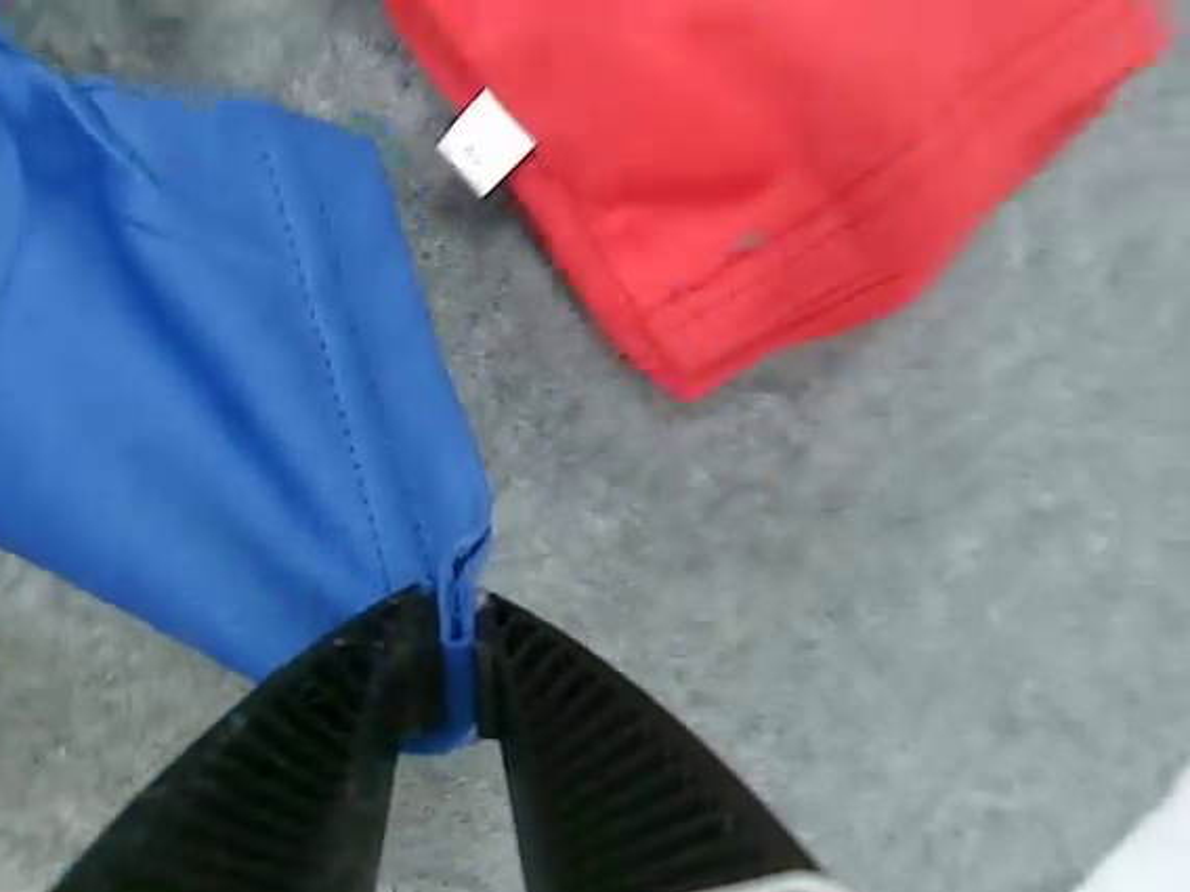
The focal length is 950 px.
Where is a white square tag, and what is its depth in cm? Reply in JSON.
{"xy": [483, 145], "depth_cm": 19.0}
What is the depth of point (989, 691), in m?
0.328
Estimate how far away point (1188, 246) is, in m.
0.283
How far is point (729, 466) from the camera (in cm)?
26.1
